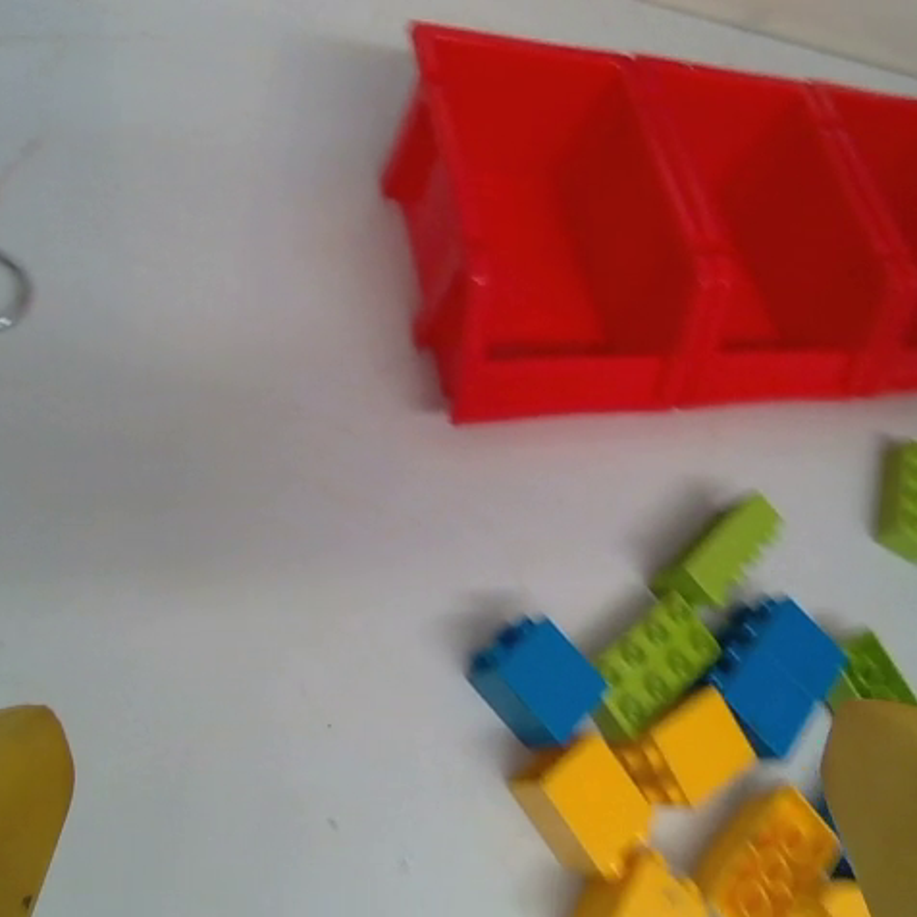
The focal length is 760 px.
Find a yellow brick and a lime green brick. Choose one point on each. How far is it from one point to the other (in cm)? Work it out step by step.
Yellow brick: pixel (578, 798), depth: about 27.6 cm
Lime green brick: pixel (648, 669), depth: about 31.8 cm
Gap across the image: about 5.2 cm
Depth gap = 31.8 - 27.6 = 4.2 cm
Distance = sqrt(gap across the image^2 + depth gap^2) = sqrt(5.2^2 + 4.2^2) = 6.7 cm
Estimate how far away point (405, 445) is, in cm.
34.6
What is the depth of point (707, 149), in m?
0.451
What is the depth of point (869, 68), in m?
0.630
